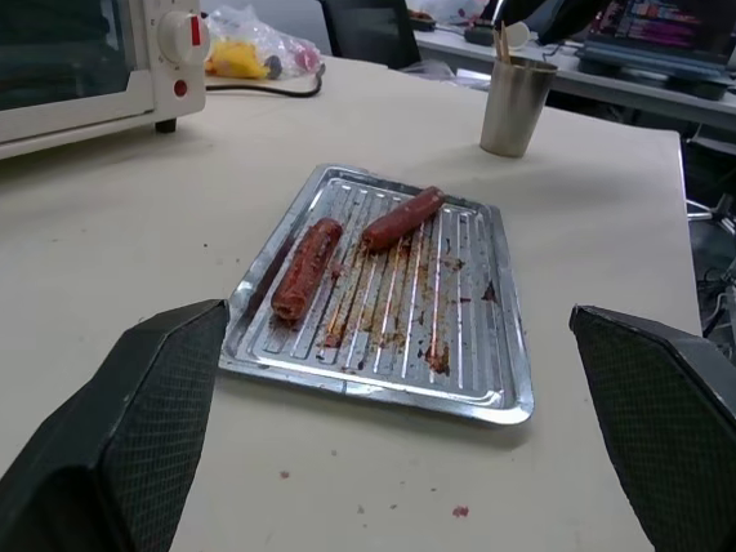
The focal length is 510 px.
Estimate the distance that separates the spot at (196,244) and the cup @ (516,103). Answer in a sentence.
It's about 36.8 cm.
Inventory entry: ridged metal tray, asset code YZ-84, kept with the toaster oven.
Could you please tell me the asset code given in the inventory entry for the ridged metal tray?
The code is YZ-84.
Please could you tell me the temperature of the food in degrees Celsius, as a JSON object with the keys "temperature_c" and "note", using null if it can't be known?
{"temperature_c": null, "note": "The temperature can't be told from the photo."}
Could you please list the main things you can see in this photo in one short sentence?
I can see two sausages on a metal tray, a metal cup holding wooden sticks, part of a white toaster oven, some plastic bags, a laptop and black gripper fingers.
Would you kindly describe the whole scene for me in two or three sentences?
Two reddish-brown sausages lie on a ridged, stained metal tray on a pale table, with dark gripper fingers at either side of the view. A white toaster oven stands at the upper left, and a metal cup with wooden sticks in it is at the upper right. Behind the table there is a black chair and a desk with a laptop on it.
